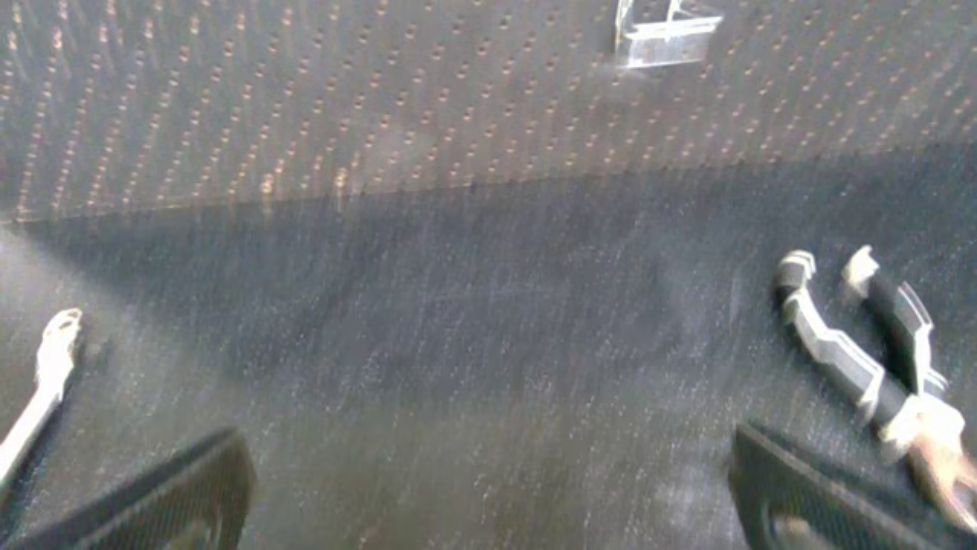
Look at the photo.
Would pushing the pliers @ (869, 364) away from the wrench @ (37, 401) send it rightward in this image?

yes

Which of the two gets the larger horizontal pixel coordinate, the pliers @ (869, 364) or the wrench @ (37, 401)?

the pliers

